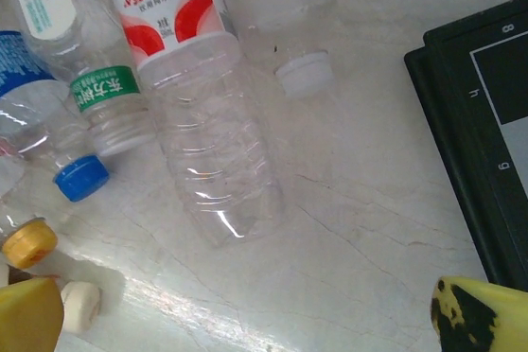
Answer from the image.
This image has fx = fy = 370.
The yellow cap @ 28,243: left or right of the hand?
Answer: left
Looking at the wrist camera feed, what's the up/down separation between the loose white cap @ 83,306 and the gripper's pointing line in meters? No need to be exact.
Answer: down: 0.12
To get my fingers lined up with the blue-capped bottle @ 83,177, which way and how far do I move sideways in meters? No need to be exact.
Answer: left: 0.10
How far should I advance the hand so its fingertips are level with the blue-capped bottle in meters? No need to be exact.
Answer: 0.14
